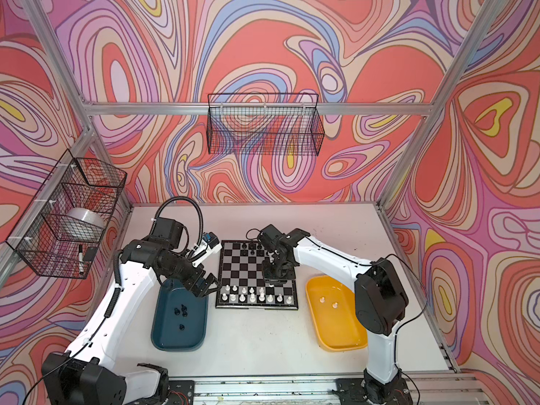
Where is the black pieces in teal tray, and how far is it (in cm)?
(184, 311), 89.2 cm
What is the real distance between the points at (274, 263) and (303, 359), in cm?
31.4
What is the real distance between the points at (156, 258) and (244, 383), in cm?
49.9
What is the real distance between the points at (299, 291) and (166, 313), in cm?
46.8
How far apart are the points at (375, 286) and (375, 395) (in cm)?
34.8
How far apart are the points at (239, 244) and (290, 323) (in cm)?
35.6
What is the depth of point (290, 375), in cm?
79.8
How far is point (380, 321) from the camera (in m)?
0.508
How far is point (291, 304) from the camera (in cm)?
91.2
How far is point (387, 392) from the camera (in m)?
0.640
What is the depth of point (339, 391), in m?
0.752
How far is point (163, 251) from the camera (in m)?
0.540
